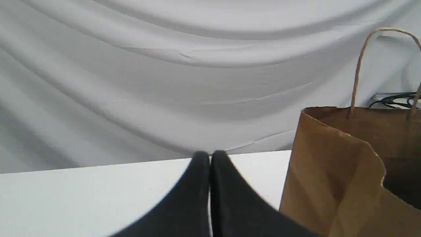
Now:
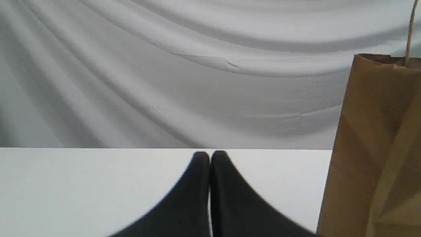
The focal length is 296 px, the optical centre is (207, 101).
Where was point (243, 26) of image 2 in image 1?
[195, 17]
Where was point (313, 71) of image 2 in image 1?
[267, 58]
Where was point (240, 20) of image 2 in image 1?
[191, 10]
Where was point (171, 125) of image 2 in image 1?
[127, 120]
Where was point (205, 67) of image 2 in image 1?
[158, 59]
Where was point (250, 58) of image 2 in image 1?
[204, 48]
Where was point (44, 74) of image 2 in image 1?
out of view
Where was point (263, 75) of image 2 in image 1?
[218, 65]
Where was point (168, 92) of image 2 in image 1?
[120, 87]
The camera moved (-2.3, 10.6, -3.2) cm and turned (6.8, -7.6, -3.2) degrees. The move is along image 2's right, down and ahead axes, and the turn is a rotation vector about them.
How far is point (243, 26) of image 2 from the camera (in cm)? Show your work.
In image 1: (195, 17)
Lens distortion: small
Corrected for the turn = (195, 17) rotated by (-6.8, 7.6, 3.2) degrees = (238, 54)
Shift in y = 54 - 26 = 28 px
Pixels from centre = 54 - 101 = -47 px
Depth = (focal length · move down - pixels from centre · move ahead) / shift = (296 · 10.6 - (-47) · (-3.2)) / 28 = (3137.6 - 150.4) / 28 = 2987.2 / 28 = 106.7 cm
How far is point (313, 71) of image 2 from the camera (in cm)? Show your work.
In image 1: (267, 58)
Lens distortion: small
Corrected for the turn = (267, 58) rotated by (-6.8, 7.6, 3.2) degrees = (310, 97)
Shift in y = 97 - 71 = 26 px
Pixels from centre = 97 - 101 = -4 px
Depth = (focal length · move down - pixels from centre · move ahead) / shift = (296 · 10.6 - (-4) · (-3.2)) / 26 = (3137.6 - 12.8) / 26 = 3124.8 / 26 = 120.2 cm
